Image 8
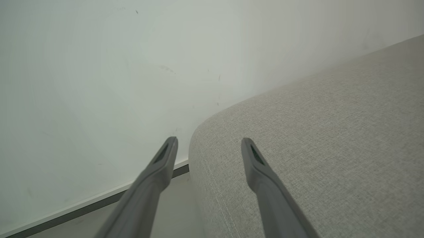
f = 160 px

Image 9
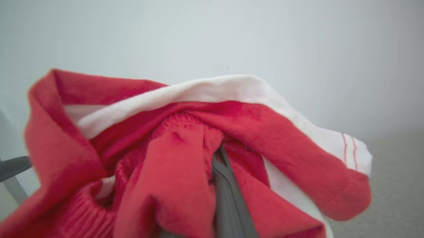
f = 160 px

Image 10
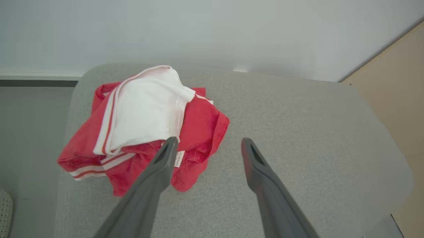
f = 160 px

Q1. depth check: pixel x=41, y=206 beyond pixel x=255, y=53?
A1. nope

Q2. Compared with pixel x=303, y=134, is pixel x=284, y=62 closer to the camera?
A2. nope

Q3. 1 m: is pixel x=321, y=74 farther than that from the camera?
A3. nope

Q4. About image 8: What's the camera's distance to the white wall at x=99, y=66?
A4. around 0.452 m

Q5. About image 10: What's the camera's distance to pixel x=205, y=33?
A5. around 0.526 m

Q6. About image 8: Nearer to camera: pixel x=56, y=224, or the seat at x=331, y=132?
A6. the seat at x=331, y=132

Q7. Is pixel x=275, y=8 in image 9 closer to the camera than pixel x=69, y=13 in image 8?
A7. nope

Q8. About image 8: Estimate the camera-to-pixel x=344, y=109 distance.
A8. around 0.223 m

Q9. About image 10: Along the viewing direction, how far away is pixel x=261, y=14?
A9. around 0.493 m

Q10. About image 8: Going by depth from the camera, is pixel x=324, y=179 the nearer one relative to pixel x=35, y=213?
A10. yep

